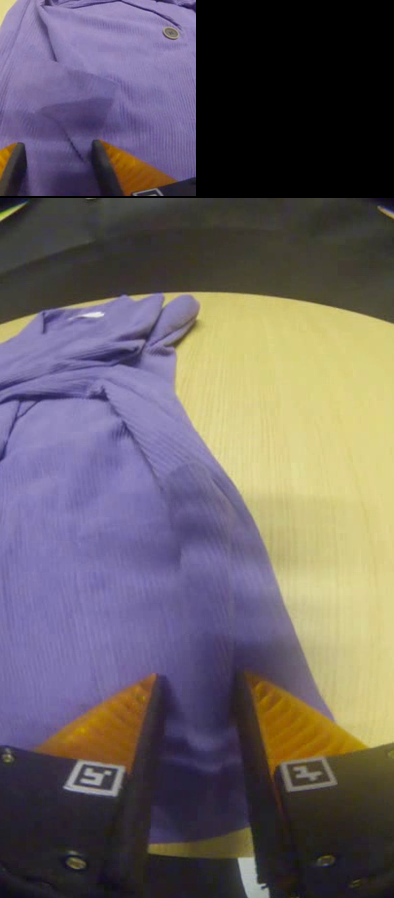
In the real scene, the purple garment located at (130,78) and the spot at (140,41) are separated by 6.2cm, point to point.
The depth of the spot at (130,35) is 21.9cm.
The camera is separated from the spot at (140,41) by 21.7cm.
